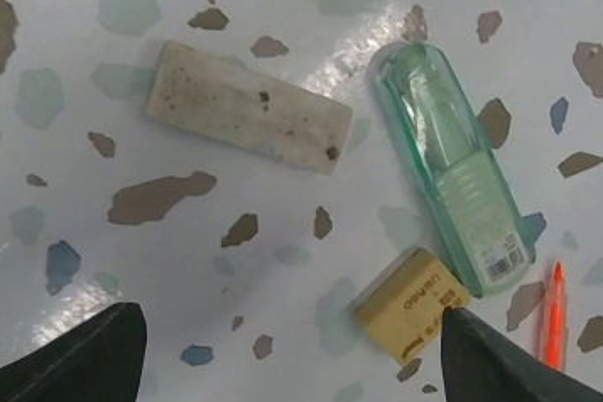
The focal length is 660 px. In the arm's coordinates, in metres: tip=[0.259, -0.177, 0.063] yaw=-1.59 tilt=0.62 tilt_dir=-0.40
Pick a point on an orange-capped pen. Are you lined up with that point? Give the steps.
Orange-capped pen: pixel (554, 333)
Where the gripper would land if lowered vertically: (250, 241)
Error right in the image ≈ 0.109 m
Error up in the image ≈ -0.043 m
Image right, in the arm's axes = (cos(yaw), sin(yaw)) = (cos(-1.59), sin(-1.59)) = (-0.019, -1.000)
Image up, in the arm's axes = (-sin(yaw), cos(yaw)) = (1.000, -0.019)
Move = error right * image right + error up * image up = 0.109 * (-0.019, -1.000) + (-0.043) * (1.000, -0.019) = (-0.045, -0.108) m
Target = tip + move = (0.259, -0.177) + (-0.045, -0.108) = (0.214, -0.285) m
Length of the move = sqrt((-0.045)^2 + (-0.108)^2) = 0.117 m
Lined up (within 0.02 m)? 0.117 >= 0.02, so no
